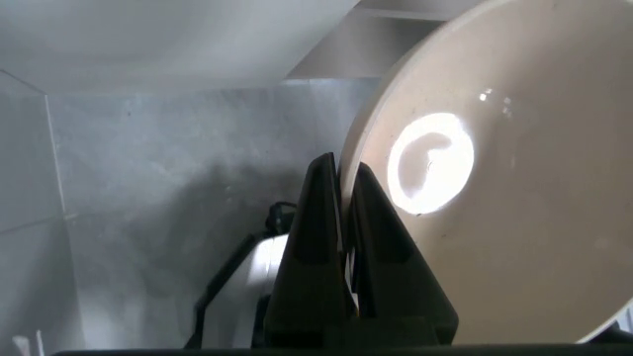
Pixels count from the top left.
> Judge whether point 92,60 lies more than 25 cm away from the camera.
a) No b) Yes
b
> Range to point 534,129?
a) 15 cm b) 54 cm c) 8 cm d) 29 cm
a
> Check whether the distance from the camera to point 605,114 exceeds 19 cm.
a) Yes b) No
b
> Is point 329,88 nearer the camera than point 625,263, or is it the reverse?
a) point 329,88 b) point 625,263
b
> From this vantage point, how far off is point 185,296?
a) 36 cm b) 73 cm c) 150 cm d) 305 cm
b
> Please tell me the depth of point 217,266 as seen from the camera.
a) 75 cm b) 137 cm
a
